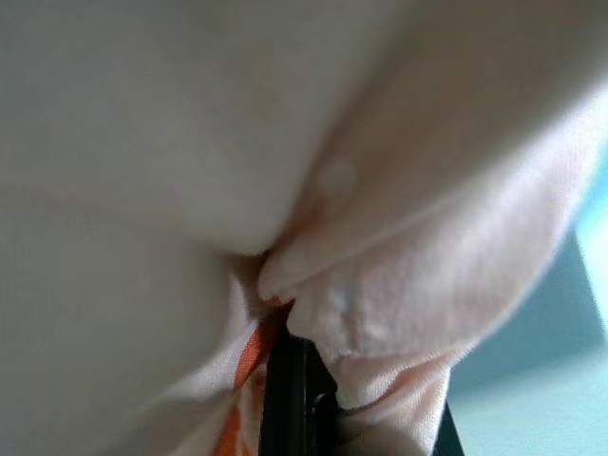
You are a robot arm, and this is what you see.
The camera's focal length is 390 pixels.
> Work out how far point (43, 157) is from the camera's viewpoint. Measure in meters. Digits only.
0.062
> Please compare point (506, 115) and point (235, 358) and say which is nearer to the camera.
point (506, 115)
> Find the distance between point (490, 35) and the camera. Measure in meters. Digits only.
0.068
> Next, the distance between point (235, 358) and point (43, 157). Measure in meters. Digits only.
0.059
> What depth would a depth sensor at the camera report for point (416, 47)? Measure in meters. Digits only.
0.071
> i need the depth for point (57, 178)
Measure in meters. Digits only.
0.064
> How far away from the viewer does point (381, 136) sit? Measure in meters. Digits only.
0.072
